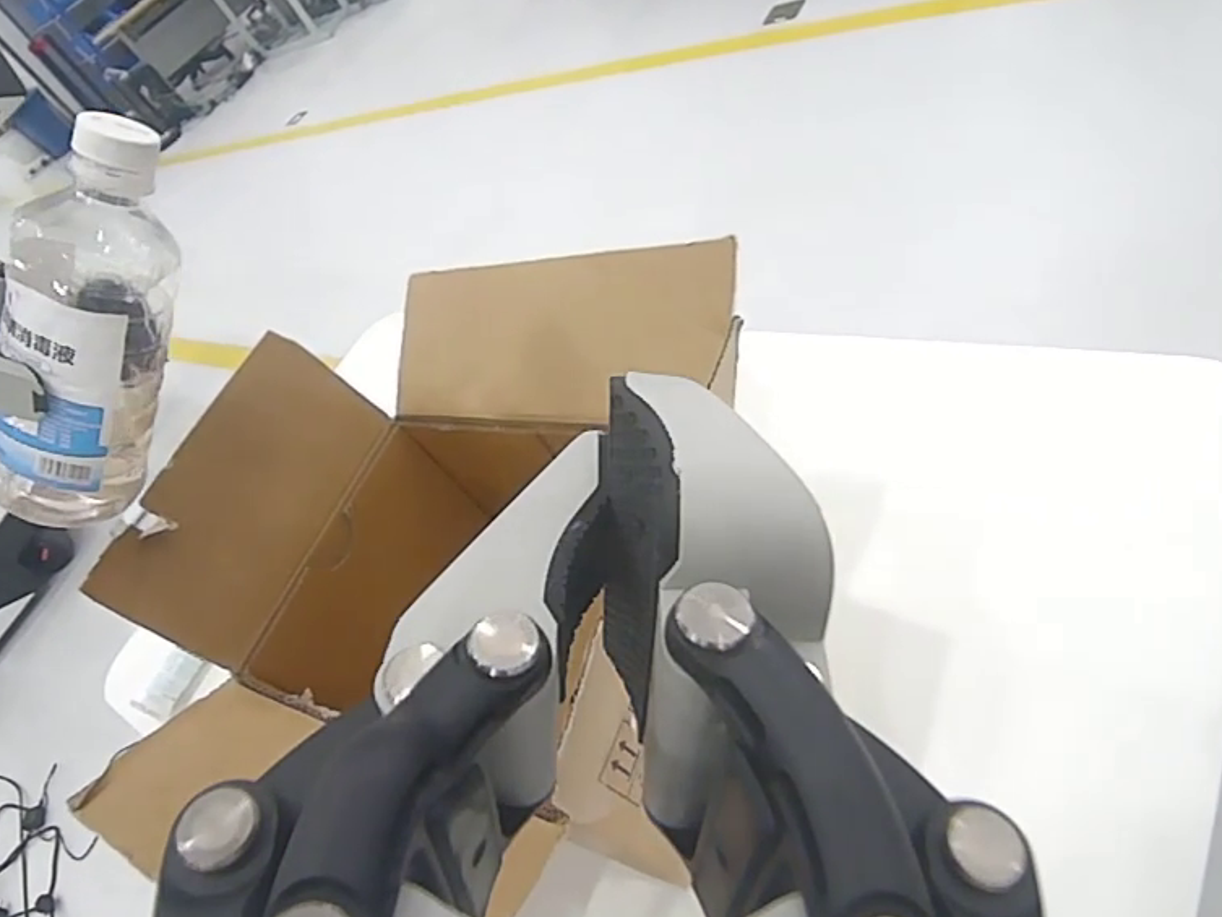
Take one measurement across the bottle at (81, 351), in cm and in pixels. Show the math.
Actual span ≈ 18.1 cm
Edges: (61, 526), (110, 115)
Span in the image = √((110 - 61)² + (526 - 115)²) = 414 px
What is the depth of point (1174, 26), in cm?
168.2
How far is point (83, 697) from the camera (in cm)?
189.2
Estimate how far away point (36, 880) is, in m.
1.578
